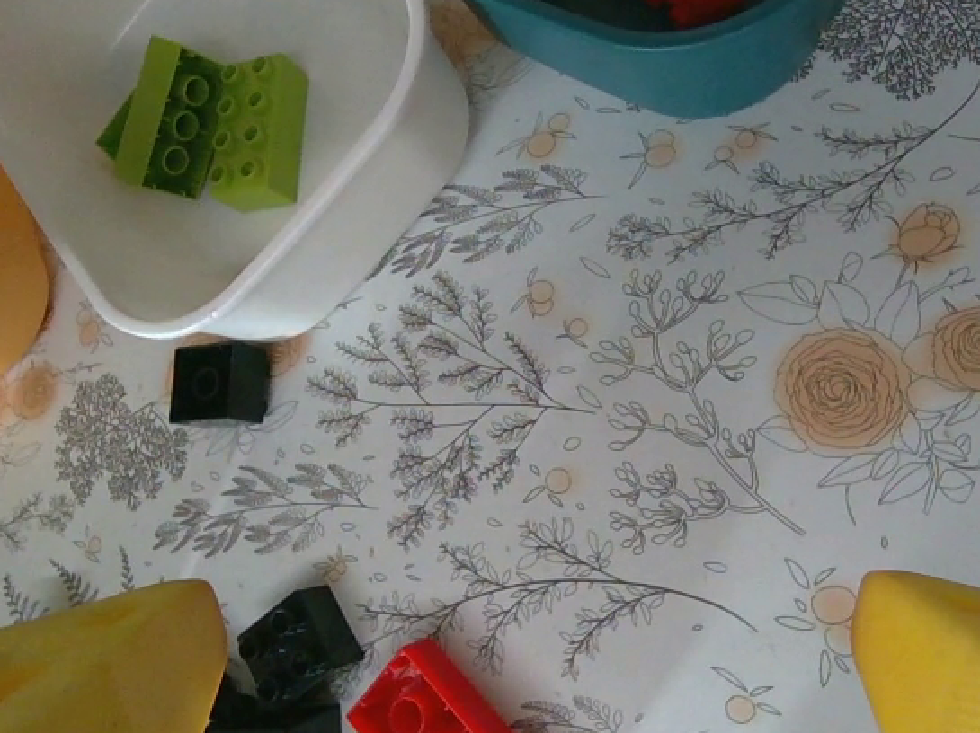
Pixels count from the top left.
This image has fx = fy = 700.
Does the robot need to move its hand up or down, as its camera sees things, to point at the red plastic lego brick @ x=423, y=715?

Down.

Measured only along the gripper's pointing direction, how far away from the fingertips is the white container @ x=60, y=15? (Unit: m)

Approx. 0.315 m.

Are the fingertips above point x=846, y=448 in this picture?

No.

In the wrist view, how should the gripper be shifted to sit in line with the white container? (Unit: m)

0.233 m to the left / 0.075 m up.

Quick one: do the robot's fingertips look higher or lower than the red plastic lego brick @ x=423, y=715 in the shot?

Higher.

